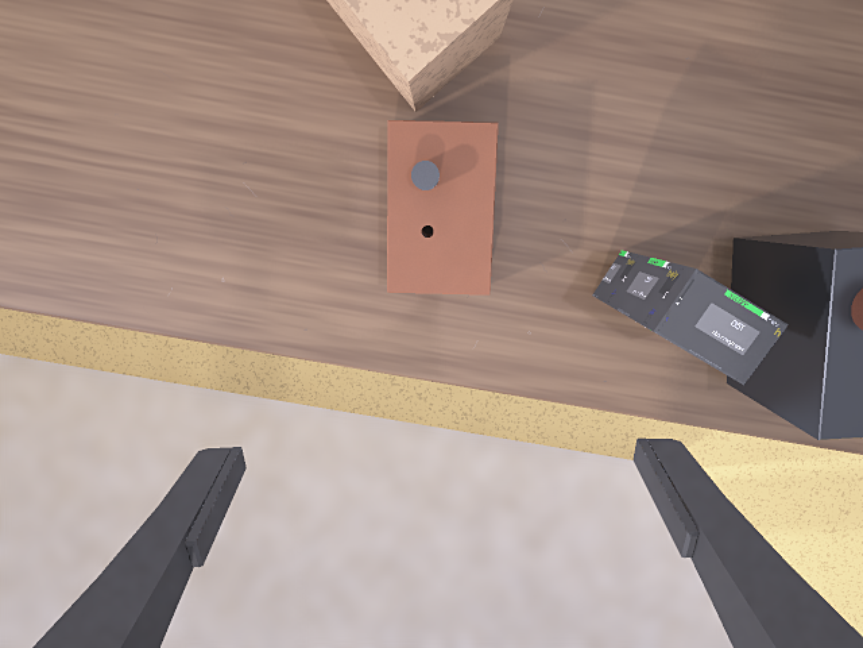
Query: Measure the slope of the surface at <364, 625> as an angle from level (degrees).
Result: 90
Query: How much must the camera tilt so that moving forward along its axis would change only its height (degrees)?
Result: 12
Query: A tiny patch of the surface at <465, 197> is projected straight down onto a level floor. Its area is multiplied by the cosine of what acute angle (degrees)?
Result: 0
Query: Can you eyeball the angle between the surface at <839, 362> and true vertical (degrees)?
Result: 90
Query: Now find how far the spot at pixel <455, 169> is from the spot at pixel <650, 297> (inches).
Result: 4
